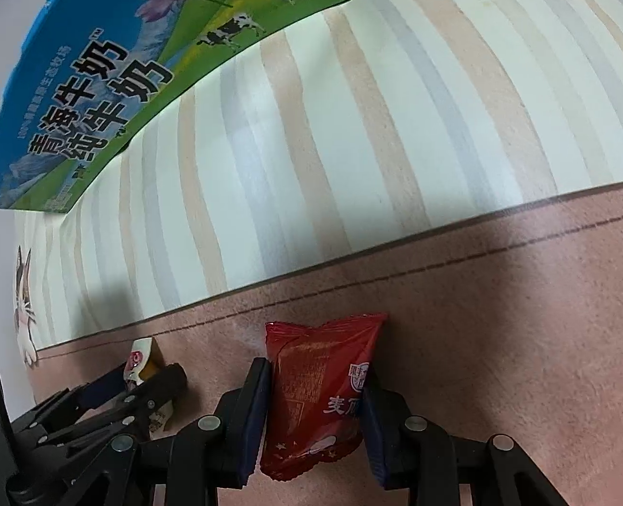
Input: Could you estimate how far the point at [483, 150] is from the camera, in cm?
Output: approximately 9.7 cm
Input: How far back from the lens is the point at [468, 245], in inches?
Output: approximately 3.9 in
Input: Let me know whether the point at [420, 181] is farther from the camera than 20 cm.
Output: no
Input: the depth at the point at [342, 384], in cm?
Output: approximately 9.0 cm
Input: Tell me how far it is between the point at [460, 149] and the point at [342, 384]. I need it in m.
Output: approximately 0.099 m
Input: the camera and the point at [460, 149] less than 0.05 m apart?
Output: no
